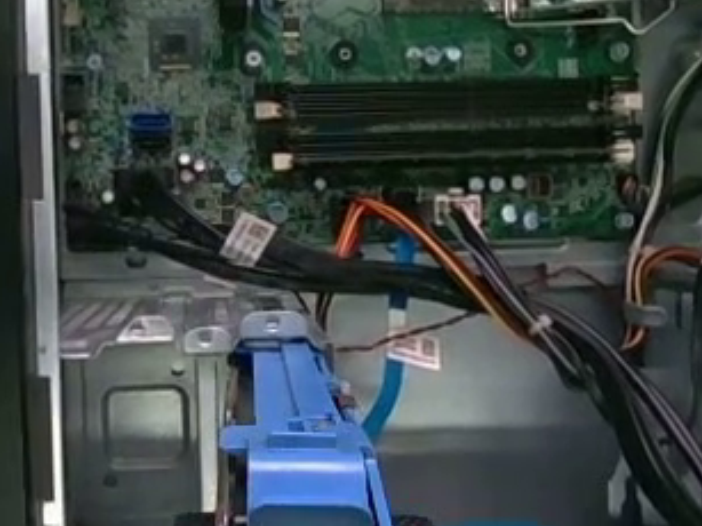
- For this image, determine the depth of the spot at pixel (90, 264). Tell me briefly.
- I'd say 385 millimetres.
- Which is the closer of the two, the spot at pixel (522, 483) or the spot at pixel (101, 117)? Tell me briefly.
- the spot at pixel (101, 117)
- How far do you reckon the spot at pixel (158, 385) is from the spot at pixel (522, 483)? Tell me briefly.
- 172 millimetres or so.
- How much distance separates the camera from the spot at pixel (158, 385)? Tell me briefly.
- I'd say 397 millimetres.
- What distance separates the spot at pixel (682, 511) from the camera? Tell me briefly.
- It's roughly 305 millimetres from the lens.
